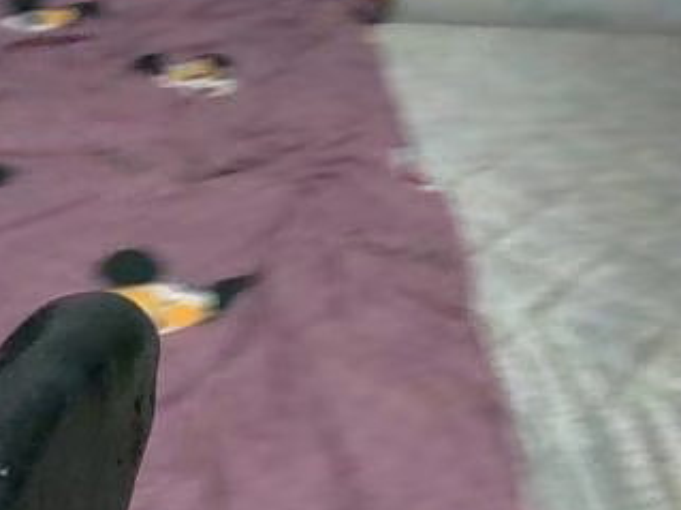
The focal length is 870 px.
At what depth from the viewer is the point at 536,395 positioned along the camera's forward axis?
649mm

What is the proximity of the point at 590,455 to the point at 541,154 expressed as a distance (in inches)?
19.15

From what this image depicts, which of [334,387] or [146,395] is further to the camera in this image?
[334,387]

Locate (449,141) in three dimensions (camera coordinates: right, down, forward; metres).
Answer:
(0.129, -0.132, 1.022)

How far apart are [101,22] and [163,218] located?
47.0cm

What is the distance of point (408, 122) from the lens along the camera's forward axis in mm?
1063

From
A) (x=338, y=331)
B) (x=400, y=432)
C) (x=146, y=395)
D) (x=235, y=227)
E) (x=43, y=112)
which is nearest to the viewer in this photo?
(x=146, y=395)

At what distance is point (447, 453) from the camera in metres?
0.55

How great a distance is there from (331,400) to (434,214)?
0.979 ft

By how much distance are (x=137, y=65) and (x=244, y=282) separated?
18.12 inches

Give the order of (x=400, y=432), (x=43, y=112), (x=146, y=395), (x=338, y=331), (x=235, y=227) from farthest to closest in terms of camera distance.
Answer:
(x=43, y=112) → (x=235, y=227) → (x=338, y=331) → (x=400, y=432) → (x=146, y=395)

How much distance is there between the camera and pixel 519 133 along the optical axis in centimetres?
105.1

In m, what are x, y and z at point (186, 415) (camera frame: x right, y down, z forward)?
(-0.103, 0.109, 0.589)

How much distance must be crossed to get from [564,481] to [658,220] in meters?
0.40

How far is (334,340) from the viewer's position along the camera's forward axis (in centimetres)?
66.0

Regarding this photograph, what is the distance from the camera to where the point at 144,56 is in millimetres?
1097

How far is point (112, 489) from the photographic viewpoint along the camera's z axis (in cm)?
8.9

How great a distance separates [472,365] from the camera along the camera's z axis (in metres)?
0.65

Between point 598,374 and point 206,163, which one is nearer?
point 598,374

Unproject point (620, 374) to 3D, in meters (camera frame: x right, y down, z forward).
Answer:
(0.222, 0.095, 0.675)

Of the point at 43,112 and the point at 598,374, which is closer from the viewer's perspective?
the point at 598,374

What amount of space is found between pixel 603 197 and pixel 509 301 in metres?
0.24

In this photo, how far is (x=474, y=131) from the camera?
1.05 meters
